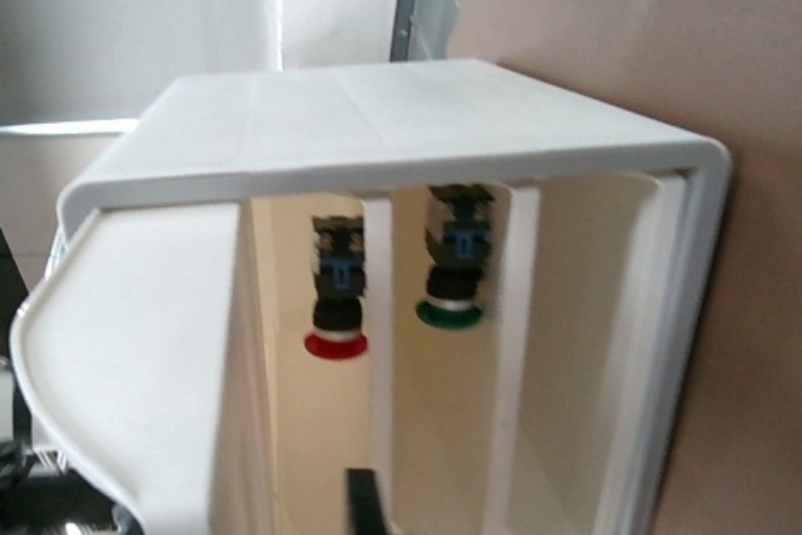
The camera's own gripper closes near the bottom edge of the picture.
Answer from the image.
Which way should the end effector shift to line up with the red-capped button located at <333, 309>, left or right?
Right.
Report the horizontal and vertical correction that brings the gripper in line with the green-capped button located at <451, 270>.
Right: 9.2 cm / up: 4.8 cm.
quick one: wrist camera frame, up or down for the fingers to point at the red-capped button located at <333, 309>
Up.
